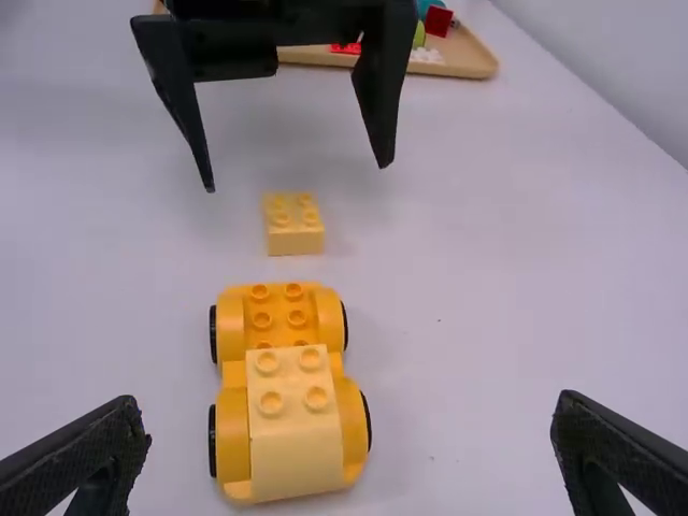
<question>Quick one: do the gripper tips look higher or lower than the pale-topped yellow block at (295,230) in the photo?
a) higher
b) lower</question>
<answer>b) lower</answer>
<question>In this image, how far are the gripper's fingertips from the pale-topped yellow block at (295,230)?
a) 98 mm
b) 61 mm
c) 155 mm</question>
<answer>c) 155 mm</answer>
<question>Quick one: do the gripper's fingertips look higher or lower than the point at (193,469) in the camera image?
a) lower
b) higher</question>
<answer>b) higher</answer>
